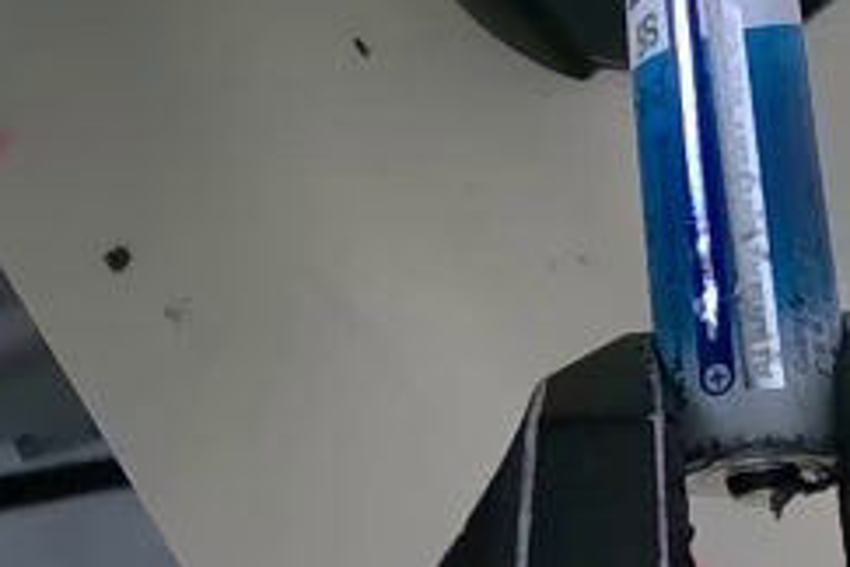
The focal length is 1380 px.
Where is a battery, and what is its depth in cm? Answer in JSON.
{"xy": [718, 40], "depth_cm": 10.6}
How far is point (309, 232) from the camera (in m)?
0.152
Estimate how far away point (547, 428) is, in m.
0.077
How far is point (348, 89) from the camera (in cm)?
15.4
